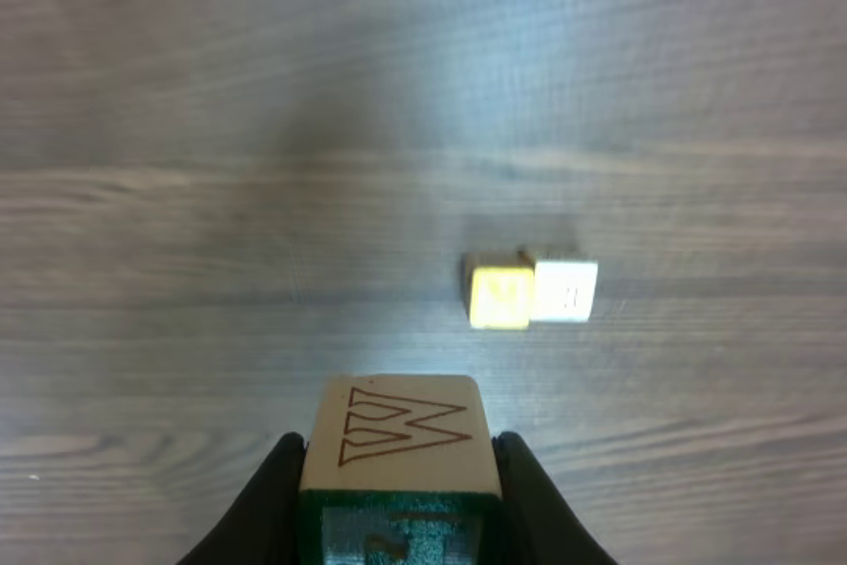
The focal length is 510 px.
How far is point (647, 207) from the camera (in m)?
0.263
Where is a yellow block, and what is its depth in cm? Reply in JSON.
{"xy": [504, 283], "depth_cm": 24.5}
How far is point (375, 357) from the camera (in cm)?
29.4
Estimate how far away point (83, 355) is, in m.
0.295
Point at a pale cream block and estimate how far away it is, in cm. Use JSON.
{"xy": [399, 438], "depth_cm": 8.4}
